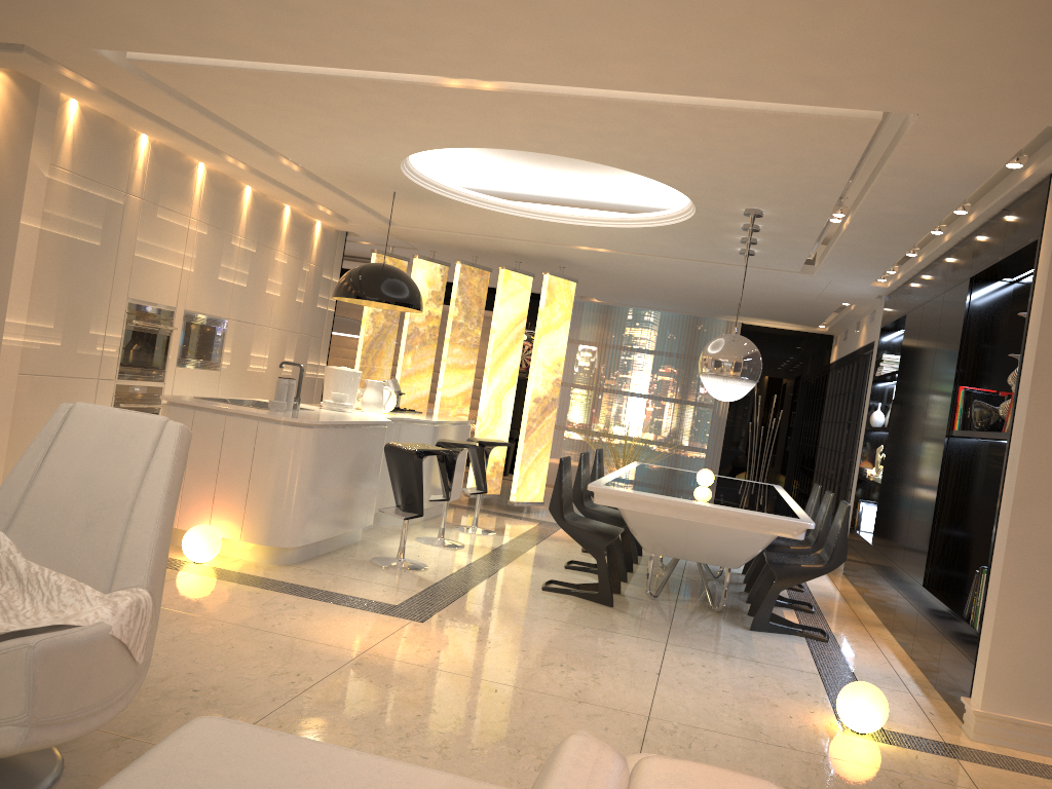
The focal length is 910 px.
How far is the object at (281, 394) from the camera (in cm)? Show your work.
Opposite edges: (283, 377), (281, 411)
Real span ≈ 21.6 cm
Span in the image = √((283 − 281)² + (411 − 377)²) = 34 px
Depth = focal length × real span / span in the image = 910 × 21.6 / 34 = 578.1 cm
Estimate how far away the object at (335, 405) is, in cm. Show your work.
Opposite edges: (320, 404), (355, 408)
Real span ≈ 26.5 cm
Span in the image = √((355 − 320)² + (408 − 404)²) = 35 px
Depth = focal length × real span / span in the image = 910 × 26.5 / 35 = 689.0 cm
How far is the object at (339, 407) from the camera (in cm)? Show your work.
Opposite edges: (320, 404), (354, 409)
Real span ≈ 25.9 cm
Span in the image = √((354 − 320)² + (409 − 404)²) = 34 px
Depth = focal length × real span / span in the image = 910 × 25.9 / 34 = 693.2 cm
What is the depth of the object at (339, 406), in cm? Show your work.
Opposite edges: (320, 404), (355, 408)
Real span ≈ 26.4 cm
Span in the image = √((355 − 320)² + (408 − 404)²) = 35 px
Depth = focal length × real span / span in the image = 910 × 26.4 / 35 = 686.4 cm
